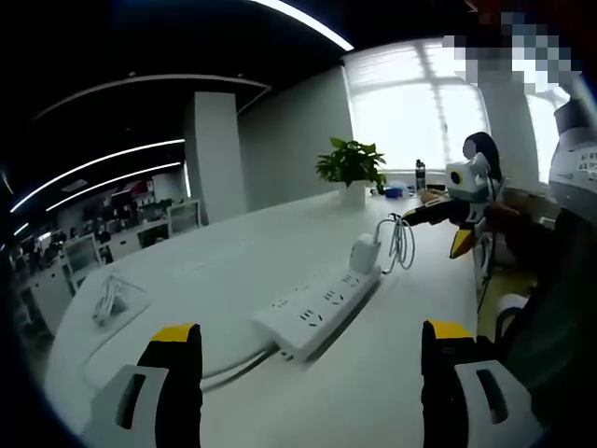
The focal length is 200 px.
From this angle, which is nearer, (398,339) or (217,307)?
(398,339)

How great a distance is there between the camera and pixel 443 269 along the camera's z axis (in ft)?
0.99

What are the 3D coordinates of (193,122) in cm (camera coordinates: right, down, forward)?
(-179.9, -177.2, 238.9)

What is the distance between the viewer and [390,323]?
0.708 ft

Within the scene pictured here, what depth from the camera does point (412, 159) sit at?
2005 millimetres

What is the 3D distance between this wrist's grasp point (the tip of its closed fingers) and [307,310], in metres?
0.11

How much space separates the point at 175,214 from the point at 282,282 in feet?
6.36

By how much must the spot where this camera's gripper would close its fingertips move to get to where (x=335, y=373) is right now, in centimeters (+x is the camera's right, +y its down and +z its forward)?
(3.1, 9.0, 3.7)

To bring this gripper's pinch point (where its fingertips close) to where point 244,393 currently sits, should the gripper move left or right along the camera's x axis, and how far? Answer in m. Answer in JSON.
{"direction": "left", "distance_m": 0.059}

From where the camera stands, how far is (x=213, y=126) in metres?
2.62

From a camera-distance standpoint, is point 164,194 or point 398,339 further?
point 164,194

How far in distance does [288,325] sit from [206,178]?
3.06 m

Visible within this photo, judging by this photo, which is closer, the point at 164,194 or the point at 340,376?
the point at 340,376

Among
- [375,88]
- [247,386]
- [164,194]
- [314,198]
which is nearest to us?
[247,386]

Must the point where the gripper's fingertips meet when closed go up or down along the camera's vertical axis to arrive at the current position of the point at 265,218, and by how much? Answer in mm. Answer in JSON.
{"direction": "up", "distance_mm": 124}

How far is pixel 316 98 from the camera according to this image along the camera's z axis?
7.911 feet

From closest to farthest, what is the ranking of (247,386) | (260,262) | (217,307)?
(247,386)
(217,307)
(260,262)

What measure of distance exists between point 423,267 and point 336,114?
2643 mm

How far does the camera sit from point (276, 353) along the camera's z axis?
0.20 metres

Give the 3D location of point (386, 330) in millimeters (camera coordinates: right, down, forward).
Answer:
(97, 117, 206)

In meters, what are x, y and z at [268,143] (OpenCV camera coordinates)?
(-0.690, -1.626, 3.219)

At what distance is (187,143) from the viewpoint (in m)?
2.64

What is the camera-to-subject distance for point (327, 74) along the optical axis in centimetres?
216.4

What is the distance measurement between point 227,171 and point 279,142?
997mm

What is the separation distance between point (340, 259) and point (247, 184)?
378.8cm

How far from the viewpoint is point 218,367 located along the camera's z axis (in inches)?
6.78

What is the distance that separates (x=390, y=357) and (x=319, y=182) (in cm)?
278.9
